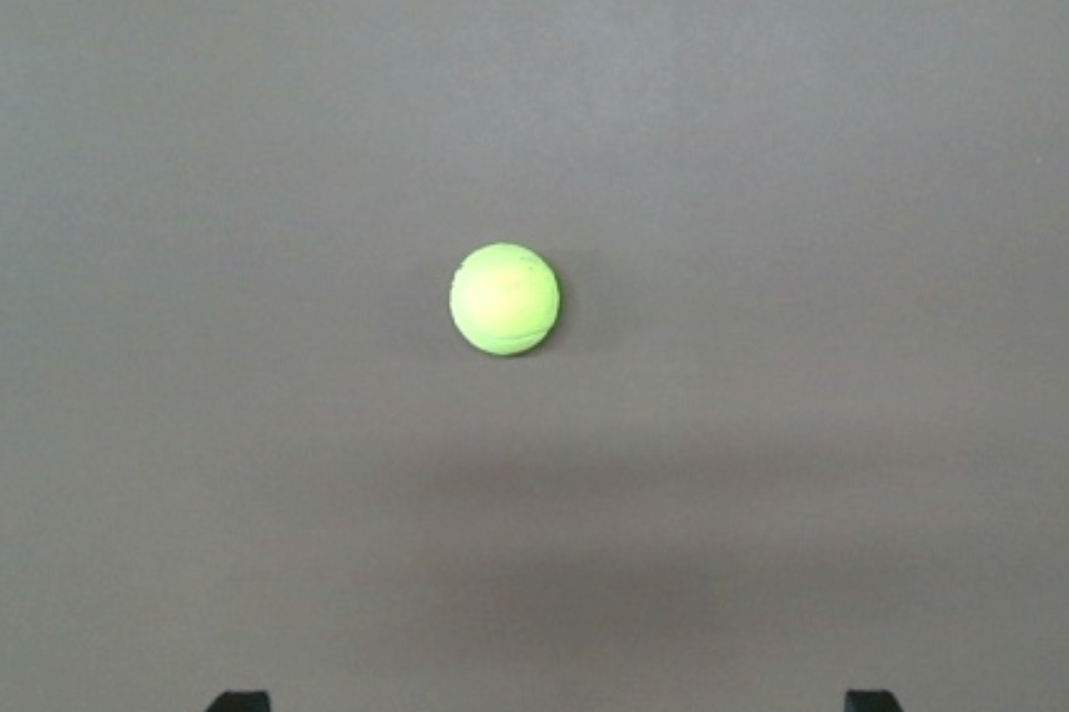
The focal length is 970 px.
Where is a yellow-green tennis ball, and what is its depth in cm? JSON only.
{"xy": [505, 291], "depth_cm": 57.3}
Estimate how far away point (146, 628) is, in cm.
66.2
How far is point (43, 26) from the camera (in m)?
0.610
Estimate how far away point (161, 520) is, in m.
0.651
